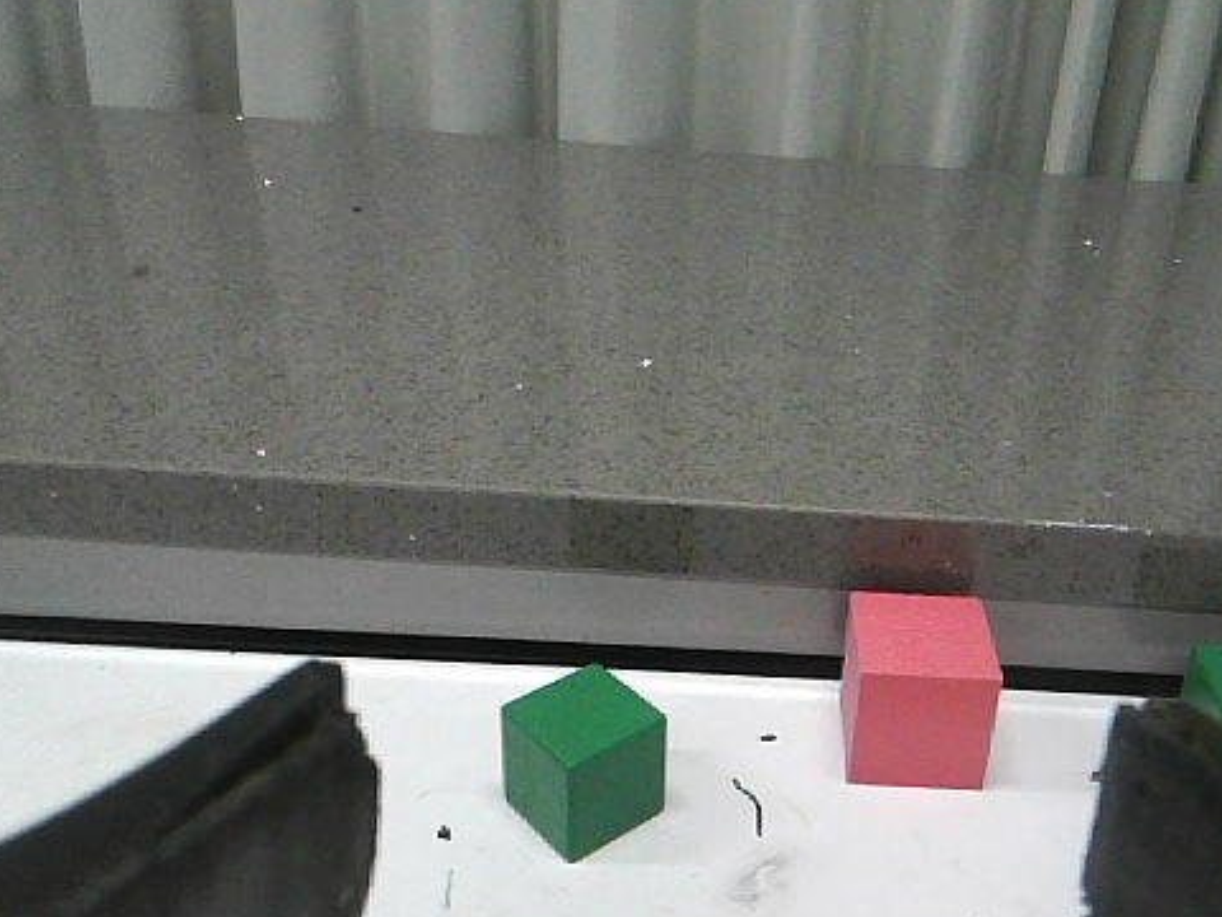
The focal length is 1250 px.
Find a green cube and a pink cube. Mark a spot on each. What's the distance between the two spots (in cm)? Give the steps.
Green cube: pixel (584, 739), depth ≈ 48.9 cm
Pink cube: pixel (922, 678), depth ≈ 51.9 cm
Offset across the image ≈ 13.8 cm
Depth offset = 51.9 − 48.9 = 3.0 cm
Straight-line distance = √(offset across the image² + depth offset²) = √(13.8² + 3.0²) = 14.1 cm
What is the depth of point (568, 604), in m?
0.596
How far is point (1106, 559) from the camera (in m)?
0.577
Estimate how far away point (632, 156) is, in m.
1.082
